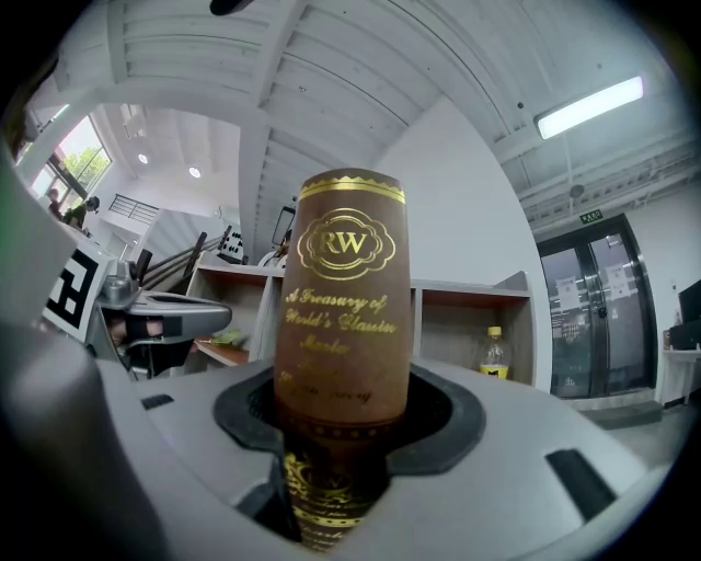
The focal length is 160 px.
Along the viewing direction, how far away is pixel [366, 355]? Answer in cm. 6 cm
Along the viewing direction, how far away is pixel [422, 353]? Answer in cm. 36 cm
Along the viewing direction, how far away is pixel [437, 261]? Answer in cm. 60 cm
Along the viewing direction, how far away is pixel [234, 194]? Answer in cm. 378 cm
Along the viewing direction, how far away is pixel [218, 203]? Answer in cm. 407 cm
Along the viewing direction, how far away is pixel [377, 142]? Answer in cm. 137 cm
